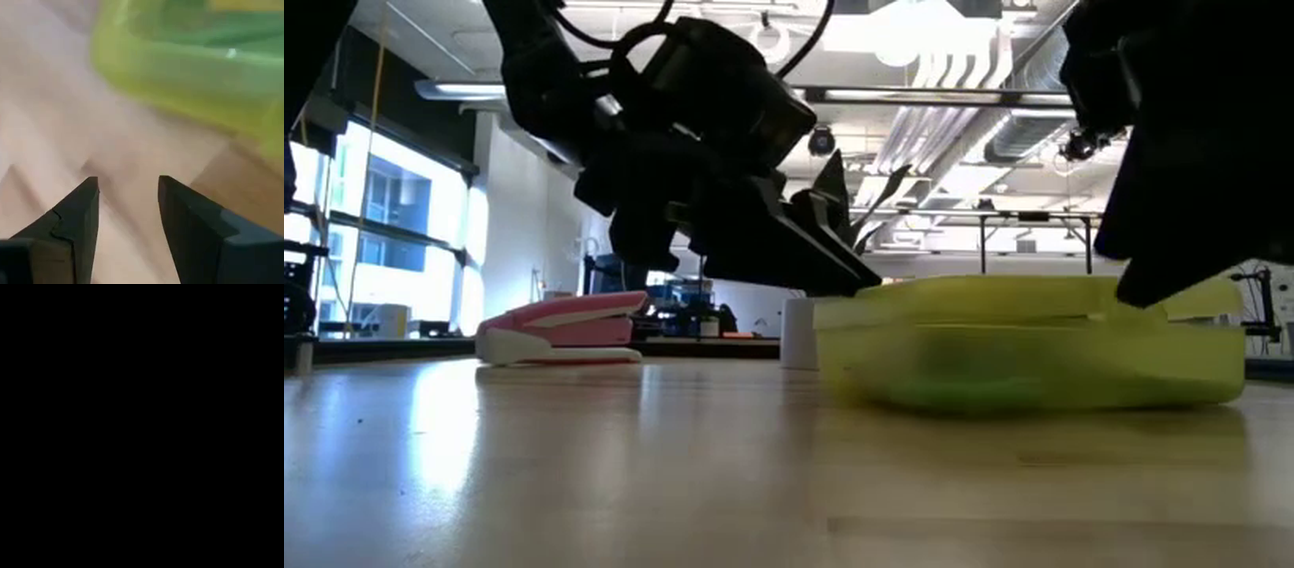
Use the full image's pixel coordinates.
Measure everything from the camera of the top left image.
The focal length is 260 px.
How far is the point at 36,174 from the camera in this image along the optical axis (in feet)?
0.649

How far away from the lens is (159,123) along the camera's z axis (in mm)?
165

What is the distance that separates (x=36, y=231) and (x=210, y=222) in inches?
1.73

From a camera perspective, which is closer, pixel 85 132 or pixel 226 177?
pixel 226 177

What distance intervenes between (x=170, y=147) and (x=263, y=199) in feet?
0.183

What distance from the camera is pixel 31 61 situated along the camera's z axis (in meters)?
0.212

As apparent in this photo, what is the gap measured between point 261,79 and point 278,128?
2.7 centimetres

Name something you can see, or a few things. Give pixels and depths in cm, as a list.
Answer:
- translucent yellow-green box (229,72): 14.9 cm

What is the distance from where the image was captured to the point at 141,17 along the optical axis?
17.4cm

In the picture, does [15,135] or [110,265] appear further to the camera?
[15,135]

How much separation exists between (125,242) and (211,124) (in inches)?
3.60

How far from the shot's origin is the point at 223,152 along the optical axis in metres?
0.150

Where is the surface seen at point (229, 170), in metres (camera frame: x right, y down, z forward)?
(0.047, 0.015, 0.148)

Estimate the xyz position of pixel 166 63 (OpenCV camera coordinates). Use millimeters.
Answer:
(14, -48, 161)

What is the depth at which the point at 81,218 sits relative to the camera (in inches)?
2.63

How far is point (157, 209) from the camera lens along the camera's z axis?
160mm

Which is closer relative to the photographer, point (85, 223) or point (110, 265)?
point (85, 223)

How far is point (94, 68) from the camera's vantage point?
0.187 metres
